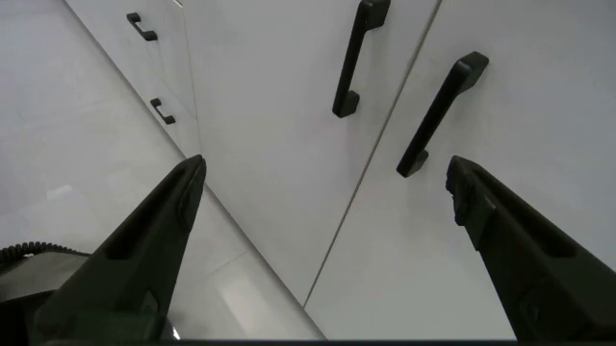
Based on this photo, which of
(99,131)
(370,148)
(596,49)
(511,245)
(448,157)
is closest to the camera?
(511,245)

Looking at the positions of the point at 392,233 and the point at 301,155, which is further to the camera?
the point at 301,155

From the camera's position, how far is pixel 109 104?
42.17 inches

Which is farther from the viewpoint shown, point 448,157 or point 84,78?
point 84,78

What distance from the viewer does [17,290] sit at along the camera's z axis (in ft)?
1.576

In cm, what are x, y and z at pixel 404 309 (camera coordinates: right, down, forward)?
(10.9, 15.0, 34.5)

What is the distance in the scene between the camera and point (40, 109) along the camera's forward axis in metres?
1.058

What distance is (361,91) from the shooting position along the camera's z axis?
263mm

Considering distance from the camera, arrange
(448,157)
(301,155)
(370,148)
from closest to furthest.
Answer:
(448,157) → (370,148) → (301,155)

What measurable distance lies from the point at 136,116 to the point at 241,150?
0.690 m

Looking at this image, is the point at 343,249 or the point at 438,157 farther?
the point at 343,249

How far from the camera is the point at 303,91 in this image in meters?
0.329

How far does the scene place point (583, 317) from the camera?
61 millimetres

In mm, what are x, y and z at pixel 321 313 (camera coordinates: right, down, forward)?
(29, 250, 559)

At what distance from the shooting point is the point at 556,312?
6.8 centimetres

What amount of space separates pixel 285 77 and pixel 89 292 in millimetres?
310

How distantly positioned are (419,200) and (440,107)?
0.328ft

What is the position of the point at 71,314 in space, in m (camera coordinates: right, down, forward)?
(-0.046, 0.028, 0.061)

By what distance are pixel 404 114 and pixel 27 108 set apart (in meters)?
1.327

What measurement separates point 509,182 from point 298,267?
0.422m

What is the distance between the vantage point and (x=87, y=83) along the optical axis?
44.62 inches

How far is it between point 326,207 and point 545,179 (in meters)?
0.245

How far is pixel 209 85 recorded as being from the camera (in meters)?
0.542
